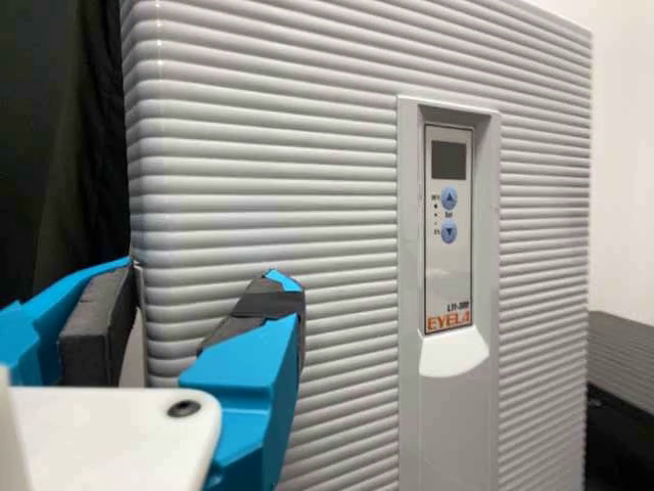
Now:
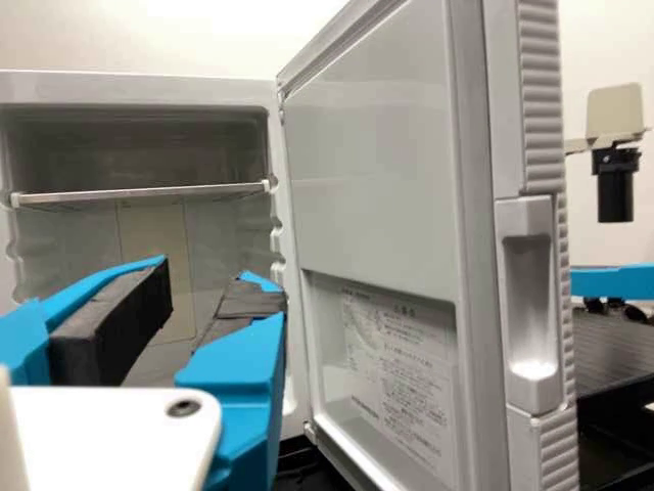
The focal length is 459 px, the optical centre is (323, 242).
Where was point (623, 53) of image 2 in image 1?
out of view
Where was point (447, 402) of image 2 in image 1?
out of view
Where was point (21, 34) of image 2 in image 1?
out of view
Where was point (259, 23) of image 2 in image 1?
out of view
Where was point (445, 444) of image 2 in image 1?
out of view
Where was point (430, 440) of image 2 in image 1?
out of view
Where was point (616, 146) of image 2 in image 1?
out of view
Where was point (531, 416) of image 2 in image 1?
out of view
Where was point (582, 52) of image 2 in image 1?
out of view
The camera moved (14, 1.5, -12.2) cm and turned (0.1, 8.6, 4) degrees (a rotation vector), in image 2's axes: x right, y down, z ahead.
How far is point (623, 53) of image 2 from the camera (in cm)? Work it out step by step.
In image 1: out of view, so can't triangulate
Depth by eye: about 82.4 cm
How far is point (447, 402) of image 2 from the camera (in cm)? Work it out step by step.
In image 1: out of view, so can't triangulate
Depth by eye: about 27.9 cm
